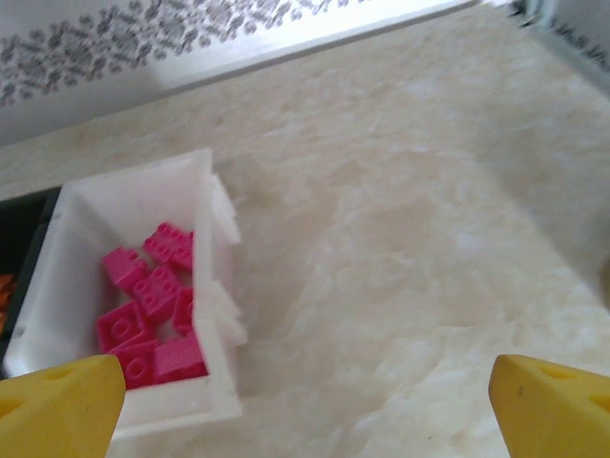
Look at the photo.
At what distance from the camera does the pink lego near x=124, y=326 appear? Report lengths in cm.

27.4 cm

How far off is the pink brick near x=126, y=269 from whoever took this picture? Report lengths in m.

0.287 m

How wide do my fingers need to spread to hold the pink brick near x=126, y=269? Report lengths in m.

0.029 m

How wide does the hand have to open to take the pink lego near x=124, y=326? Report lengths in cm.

3.5 cm

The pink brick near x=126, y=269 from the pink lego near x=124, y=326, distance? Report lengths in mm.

43 mm

